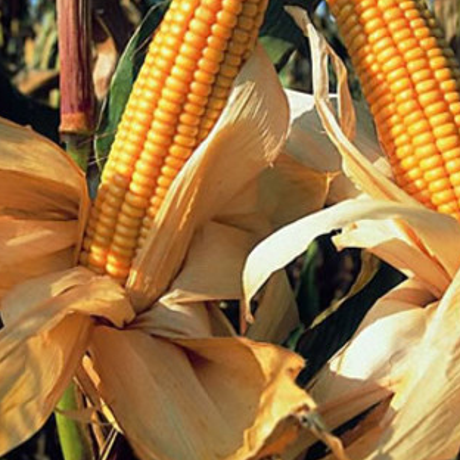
From where this photo was taken, how far away is the corn cob at (180, 90) in m? A rough figure will do.

In camera coordinates, the corn cob at (180, 90) has a depth of 0.64 m.

